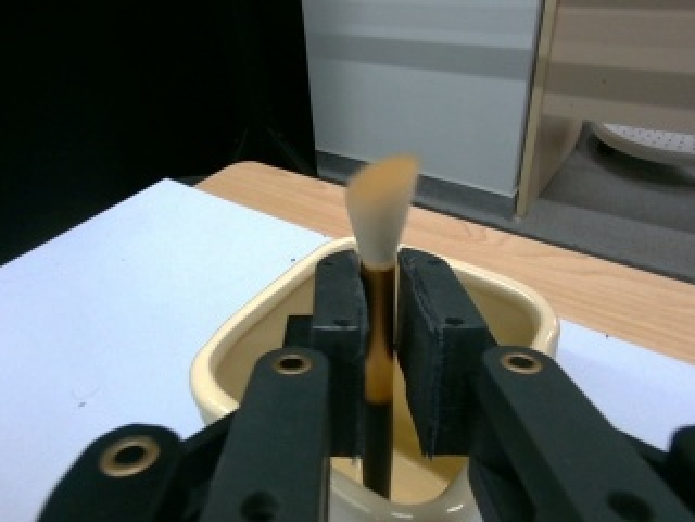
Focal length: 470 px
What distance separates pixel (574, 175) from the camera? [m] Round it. 1.56 m.
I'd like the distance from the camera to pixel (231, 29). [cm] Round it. 124 cm.
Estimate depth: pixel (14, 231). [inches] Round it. 44 in.
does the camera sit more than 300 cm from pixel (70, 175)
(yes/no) No.
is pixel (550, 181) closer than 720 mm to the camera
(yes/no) No.
